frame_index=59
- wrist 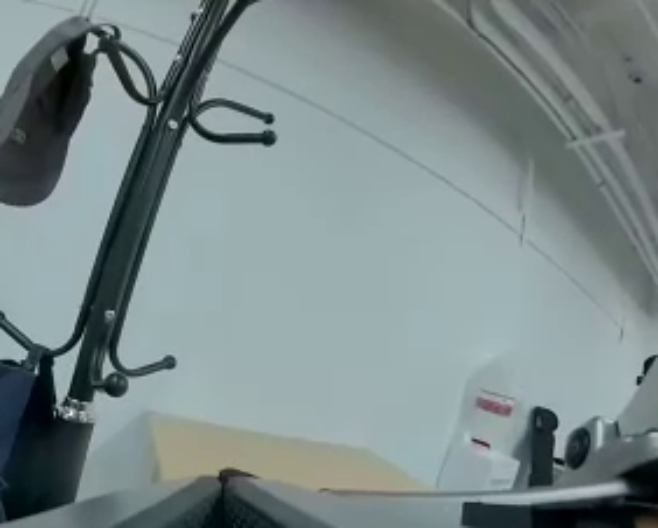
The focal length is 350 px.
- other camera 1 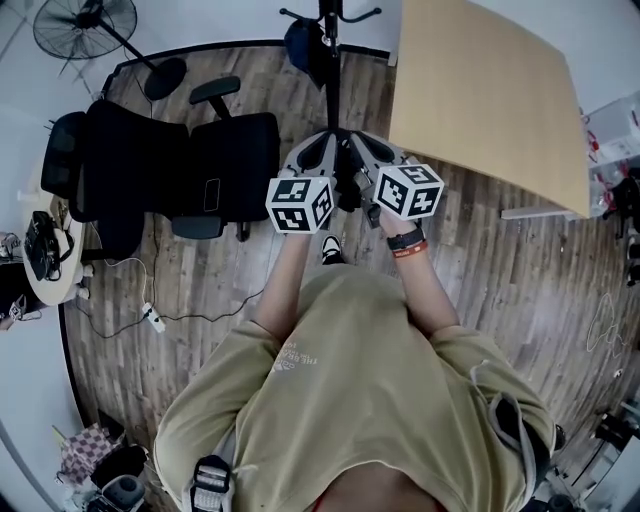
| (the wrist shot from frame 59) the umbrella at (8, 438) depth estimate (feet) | 0.8 |
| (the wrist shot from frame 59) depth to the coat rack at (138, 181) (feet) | 1.3 |
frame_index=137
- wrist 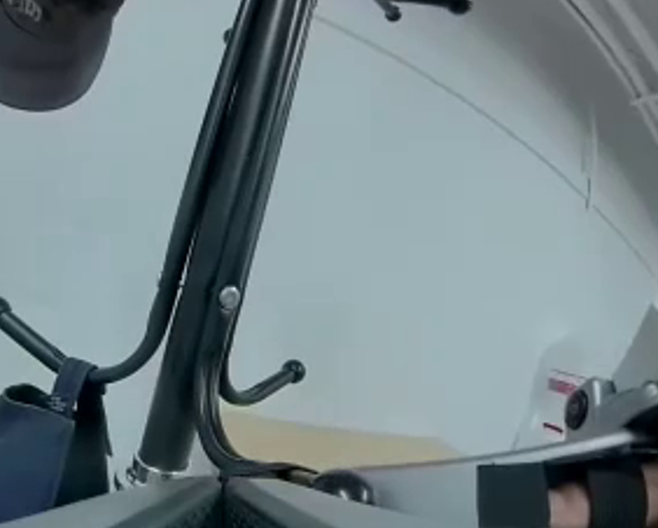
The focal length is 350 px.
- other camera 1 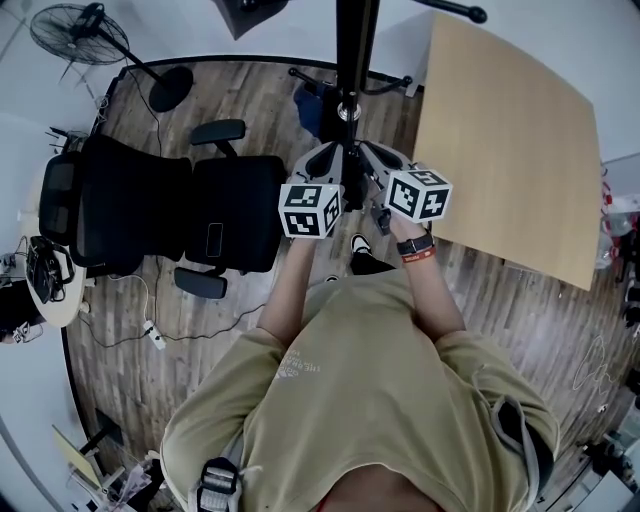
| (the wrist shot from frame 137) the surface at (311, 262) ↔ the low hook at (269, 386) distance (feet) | 2.9 |
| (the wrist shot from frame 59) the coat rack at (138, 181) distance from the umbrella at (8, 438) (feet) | 1.2 |
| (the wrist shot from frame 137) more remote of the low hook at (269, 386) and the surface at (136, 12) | surface at (136, 12) |
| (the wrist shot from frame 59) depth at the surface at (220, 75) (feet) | 4.4 |
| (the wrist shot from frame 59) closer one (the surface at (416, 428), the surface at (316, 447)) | surface at (316, 447) |
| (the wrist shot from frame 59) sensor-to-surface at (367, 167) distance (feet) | 5.6 |
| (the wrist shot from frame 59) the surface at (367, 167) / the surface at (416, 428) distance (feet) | 4.4 |
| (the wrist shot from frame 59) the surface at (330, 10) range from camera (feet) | 5.6 |
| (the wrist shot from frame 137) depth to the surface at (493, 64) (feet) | 5.6 |
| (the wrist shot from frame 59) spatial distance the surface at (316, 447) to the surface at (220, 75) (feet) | 5.2 |
